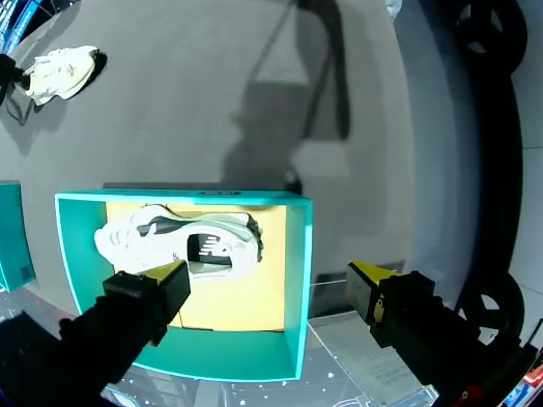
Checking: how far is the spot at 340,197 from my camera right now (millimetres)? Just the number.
385

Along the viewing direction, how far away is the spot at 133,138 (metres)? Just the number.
0.338

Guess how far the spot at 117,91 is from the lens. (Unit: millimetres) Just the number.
320

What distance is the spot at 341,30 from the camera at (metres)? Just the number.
0.341

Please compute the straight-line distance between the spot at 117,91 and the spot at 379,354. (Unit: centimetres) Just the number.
63.2

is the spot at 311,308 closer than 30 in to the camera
Yes

